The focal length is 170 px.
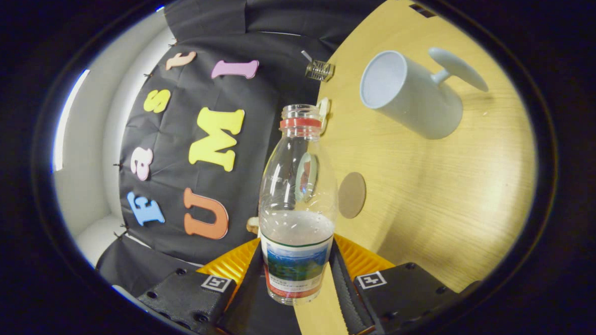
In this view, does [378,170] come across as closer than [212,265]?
No

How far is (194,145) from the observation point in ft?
2.457

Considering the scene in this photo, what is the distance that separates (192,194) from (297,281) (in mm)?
876

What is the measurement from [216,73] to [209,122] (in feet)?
1.180

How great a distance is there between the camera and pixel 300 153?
0.327ft

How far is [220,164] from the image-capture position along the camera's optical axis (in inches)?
30.18

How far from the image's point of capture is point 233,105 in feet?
2.486

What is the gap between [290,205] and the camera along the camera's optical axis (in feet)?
0.312

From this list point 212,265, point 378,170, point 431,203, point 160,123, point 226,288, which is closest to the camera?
point 226,288

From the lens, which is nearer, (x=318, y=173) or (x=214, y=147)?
(x=318, y=173)

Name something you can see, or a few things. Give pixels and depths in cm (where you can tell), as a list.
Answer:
- table (445, 197)
- bottle (296, 207): 9.5 cm
- cup (410, 98)
- coaster (352, 195): 36.4 cm

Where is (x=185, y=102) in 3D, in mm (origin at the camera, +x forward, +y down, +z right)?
(728, -445, -652)

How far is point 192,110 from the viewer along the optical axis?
2.419ft

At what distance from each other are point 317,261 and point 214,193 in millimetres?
807

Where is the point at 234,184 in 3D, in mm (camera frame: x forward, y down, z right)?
(775, 96, -314)

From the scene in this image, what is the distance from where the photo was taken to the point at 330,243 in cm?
10.4

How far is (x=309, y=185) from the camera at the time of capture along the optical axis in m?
0.097

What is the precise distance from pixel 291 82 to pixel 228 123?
16.51 inches
